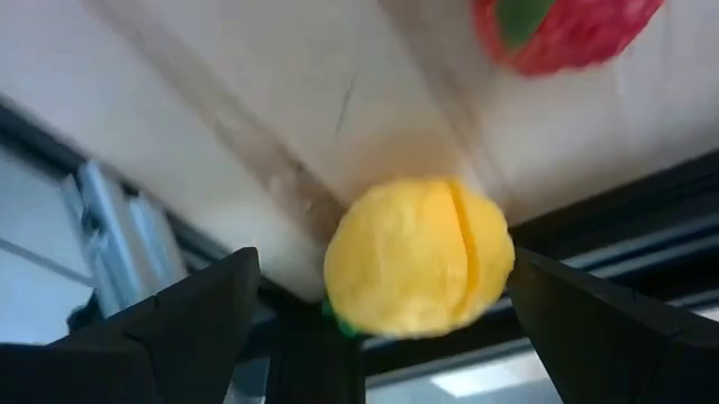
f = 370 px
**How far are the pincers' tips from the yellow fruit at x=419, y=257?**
Close to 1.3 centimetres.

